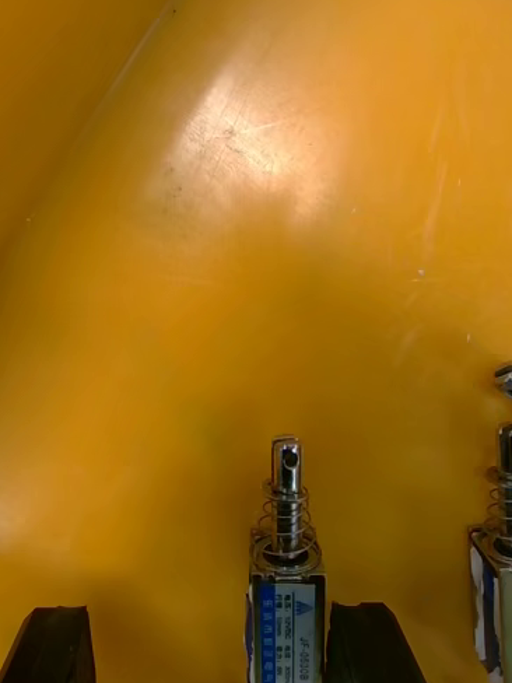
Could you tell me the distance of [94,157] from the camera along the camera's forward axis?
0.327ft

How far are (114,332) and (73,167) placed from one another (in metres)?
0.031

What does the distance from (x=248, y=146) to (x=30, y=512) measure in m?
0.085

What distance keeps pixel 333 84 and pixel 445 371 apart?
0.184ft

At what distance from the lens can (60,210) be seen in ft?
0.331

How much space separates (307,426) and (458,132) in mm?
60

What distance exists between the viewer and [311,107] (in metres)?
0.099

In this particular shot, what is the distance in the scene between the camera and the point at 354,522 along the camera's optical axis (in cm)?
11.2

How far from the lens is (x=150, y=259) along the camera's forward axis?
0.103 m

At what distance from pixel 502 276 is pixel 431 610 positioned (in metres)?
0.070

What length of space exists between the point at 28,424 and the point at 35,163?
0.051m

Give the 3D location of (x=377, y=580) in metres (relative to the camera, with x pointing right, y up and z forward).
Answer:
(0.025, -0.050, 0.114)

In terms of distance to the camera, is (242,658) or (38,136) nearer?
(38,136)

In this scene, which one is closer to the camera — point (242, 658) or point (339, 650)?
point (339, 650)

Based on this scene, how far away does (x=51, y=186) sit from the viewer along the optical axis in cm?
10.0

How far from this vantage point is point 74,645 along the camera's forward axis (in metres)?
0.088

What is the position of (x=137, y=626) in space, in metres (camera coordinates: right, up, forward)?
(-0.026, -0.062, 0.115)

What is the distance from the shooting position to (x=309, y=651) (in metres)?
0.100

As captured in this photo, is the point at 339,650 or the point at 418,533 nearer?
the point at 339,650

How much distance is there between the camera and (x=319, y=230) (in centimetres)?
10.2

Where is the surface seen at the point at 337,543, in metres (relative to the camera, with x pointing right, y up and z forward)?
(0.017, -0.041, 0.112)
